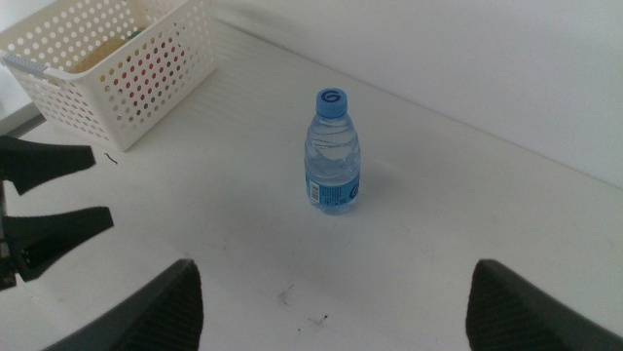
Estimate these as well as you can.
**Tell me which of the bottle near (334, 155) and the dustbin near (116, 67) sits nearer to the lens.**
the bottle

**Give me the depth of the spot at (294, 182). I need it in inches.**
around 23.4 inches

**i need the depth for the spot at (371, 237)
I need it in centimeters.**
around 54.0 centimeters

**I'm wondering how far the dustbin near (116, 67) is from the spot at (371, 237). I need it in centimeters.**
around 37.3 centimeters

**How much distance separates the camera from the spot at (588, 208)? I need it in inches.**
around 22.2 inches

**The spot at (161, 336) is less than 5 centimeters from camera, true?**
no

